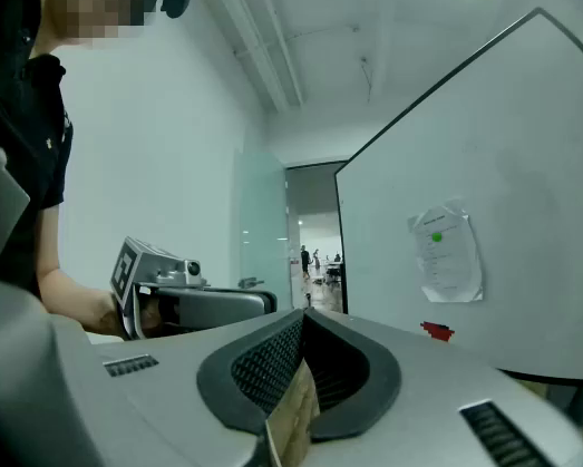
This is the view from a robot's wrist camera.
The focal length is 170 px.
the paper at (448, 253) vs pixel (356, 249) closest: The paper at (448, 253).
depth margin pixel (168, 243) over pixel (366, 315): 14.3 centimeters.
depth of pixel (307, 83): 191.4 centimeters.
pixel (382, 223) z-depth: 63.0 centimeters.
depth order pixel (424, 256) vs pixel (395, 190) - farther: Pixel (395, 190).
